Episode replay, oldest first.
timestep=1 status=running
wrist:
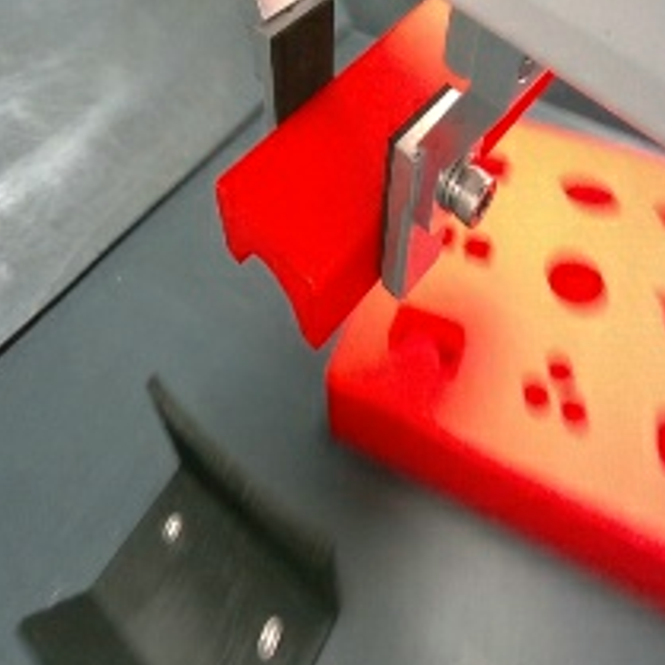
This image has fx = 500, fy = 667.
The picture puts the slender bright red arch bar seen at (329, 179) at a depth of 5.3 in.
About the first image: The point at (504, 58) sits 4.0 in from the camera.
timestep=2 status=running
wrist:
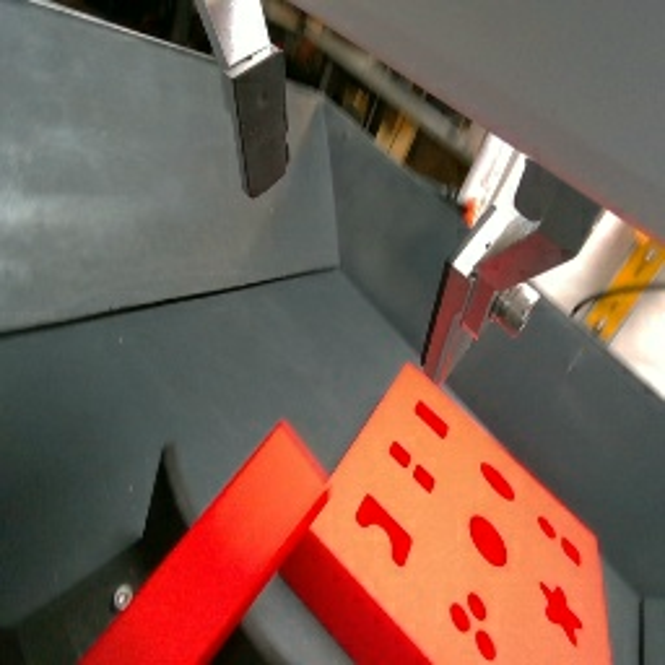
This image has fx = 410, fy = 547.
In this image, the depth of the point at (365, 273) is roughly 24.6 in.
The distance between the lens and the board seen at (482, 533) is 13.7 in.
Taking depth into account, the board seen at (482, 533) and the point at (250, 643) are 8.9 in apart.
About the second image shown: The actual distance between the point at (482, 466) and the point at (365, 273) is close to 11.6 in.
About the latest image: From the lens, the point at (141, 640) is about 7.1 in away.
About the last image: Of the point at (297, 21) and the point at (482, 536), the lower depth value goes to the point at (482, 536).
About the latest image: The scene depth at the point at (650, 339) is 19.6 in.
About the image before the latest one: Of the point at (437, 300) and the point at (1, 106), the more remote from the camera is the point at (1, 106).
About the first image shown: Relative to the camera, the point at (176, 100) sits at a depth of 17.9 in.
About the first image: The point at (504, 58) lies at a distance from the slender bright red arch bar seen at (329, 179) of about 2.0 in.
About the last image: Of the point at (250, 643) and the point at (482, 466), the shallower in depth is the point at (250, 643).
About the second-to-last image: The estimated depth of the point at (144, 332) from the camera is 14.8 in.
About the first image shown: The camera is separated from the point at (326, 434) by 12.9 in.
